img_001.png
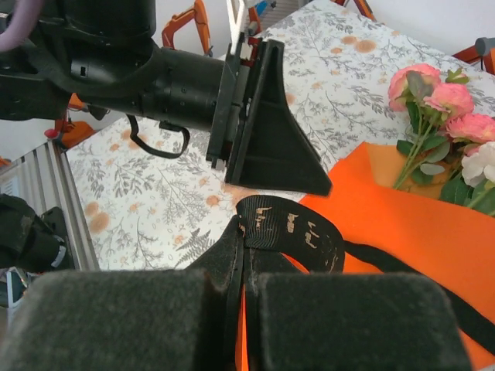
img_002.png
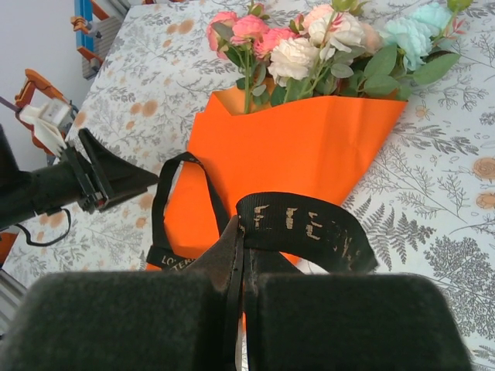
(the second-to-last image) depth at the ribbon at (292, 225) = 5 inches.
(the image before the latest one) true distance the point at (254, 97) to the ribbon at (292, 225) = 4 inches.
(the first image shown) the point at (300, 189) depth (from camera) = 9 inches.
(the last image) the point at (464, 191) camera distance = 14 inches.
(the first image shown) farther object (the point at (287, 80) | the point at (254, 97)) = The point at (287, 80).
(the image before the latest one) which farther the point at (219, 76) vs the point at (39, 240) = The point at (39, 240).
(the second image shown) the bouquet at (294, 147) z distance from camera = 16 inches.
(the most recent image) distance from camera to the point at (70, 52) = 29 inches.
